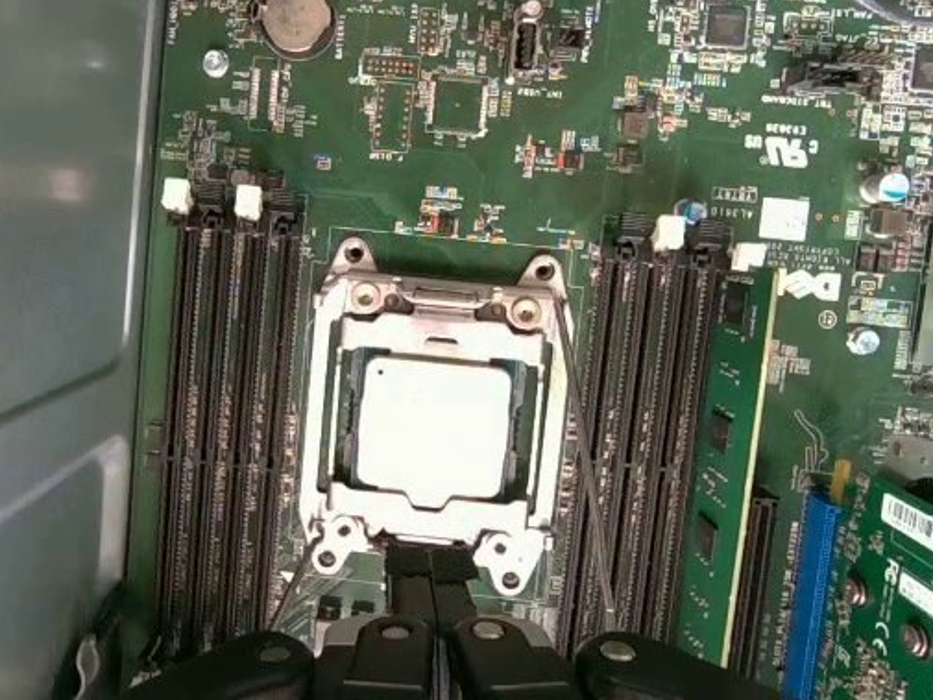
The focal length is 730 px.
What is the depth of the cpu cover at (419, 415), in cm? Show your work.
Actual span: about 7.7 cm
Opposite edges: (305, 405), (565, 430)
Span in pixels = sqrt((565 - 305)^2 + (430 - 405)^2) = 261 px
Distance from the camera = focal length * actual span / span in pixels = 730 * 7.7 / 261 = 21.5 cm
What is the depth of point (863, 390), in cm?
21.0
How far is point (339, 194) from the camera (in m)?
0.217
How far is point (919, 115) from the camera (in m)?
0.204
